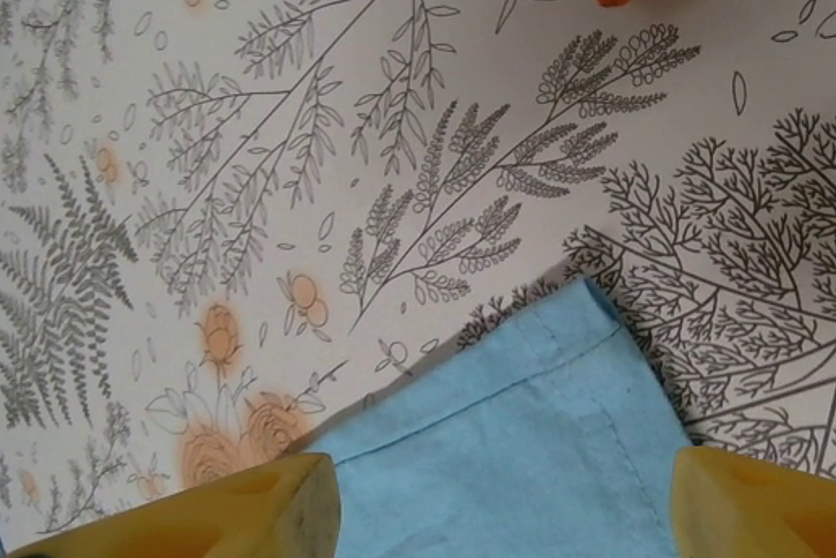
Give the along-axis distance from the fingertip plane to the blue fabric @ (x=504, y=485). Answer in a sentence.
Measured along the approach axis, the fingertips are short of the blue fabric @ (x=504, y=485) by 43 millimeters.
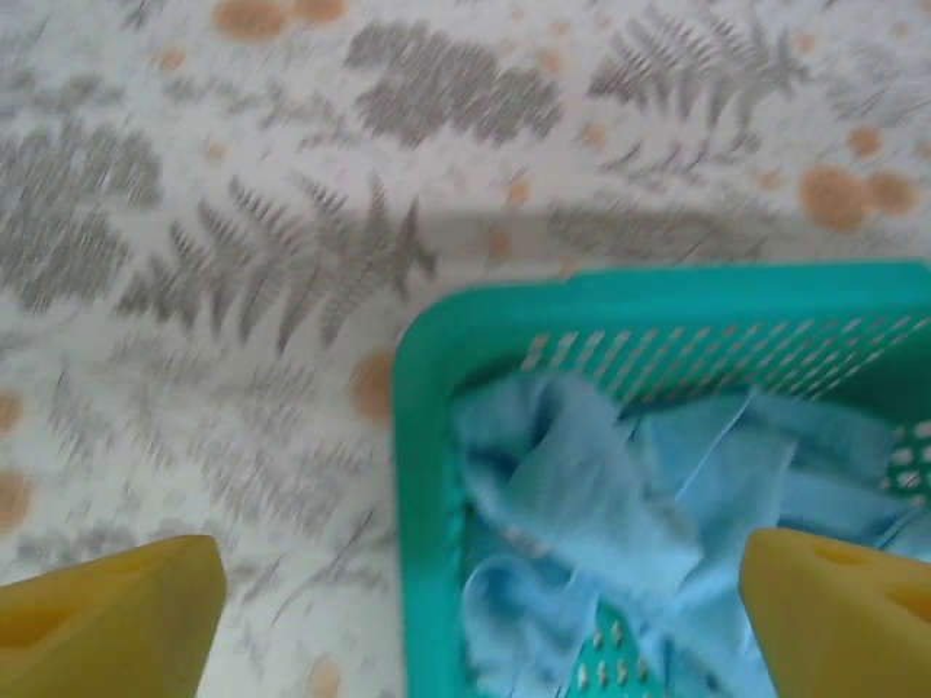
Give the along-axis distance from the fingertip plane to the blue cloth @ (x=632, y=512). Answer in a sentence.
Measured along the approach axis, the fingertips are short of the blue cloth by 61 millimeters.
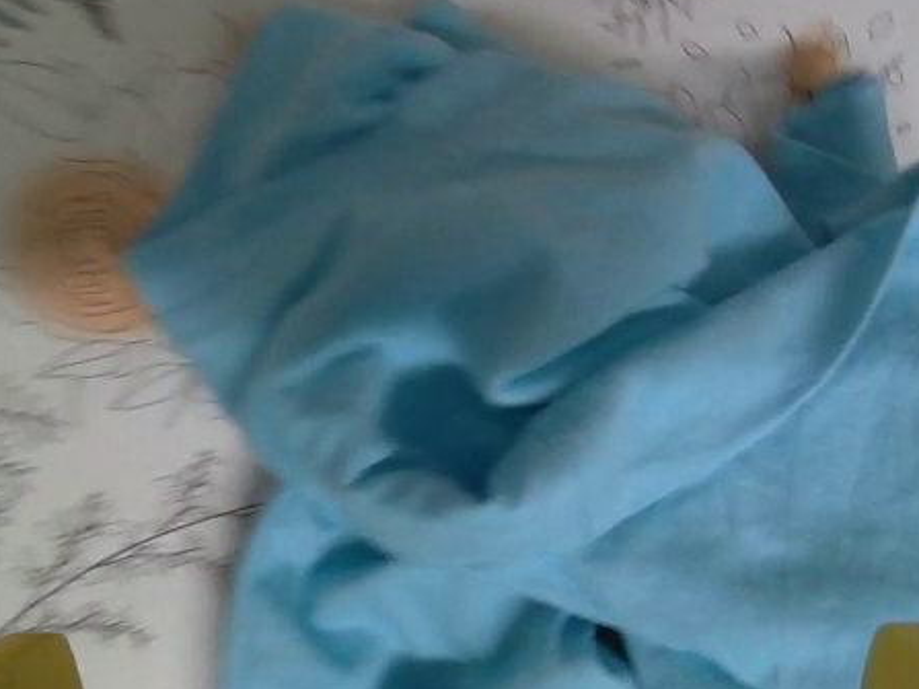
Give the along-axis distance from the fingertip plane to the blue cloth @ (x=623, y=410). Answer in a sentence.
Measured along the approach axis, the fingertips are short of the blue cloth by 64 millimeters.
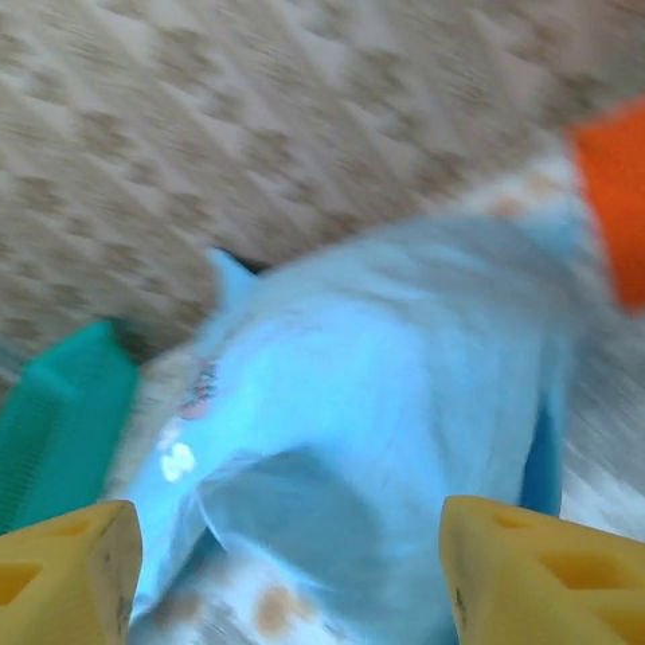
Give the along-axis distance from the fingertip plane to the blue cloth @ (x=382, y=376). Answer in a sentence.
Measured along the approach axis, the fingertips are short of the blue cloth by 180 millimeters.
